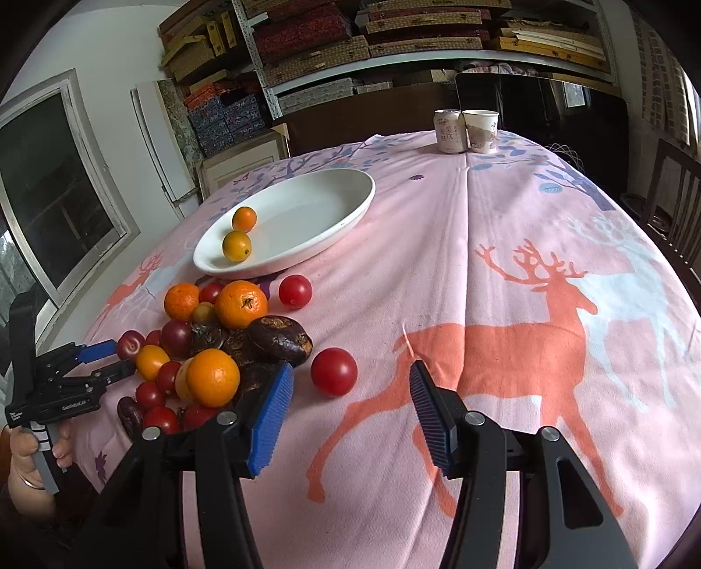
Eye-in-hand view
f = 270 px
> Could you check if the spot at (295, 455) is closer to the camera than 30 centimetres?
yes
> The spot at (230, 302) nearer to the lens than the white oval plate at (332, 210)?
yes
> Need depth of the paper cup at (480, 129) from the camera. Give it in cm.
approximately 39.4 centimetres
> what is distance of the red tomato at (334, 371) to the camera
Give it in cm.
approximately 15.1 centimetres
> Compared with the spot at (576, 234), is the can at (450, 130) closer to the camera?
no
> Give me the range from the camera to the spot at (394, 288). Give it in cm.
approximately 21.9 centimetres
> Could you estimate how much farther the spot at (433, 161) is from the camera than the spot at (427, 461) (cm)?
approximately 32.5 centimetres
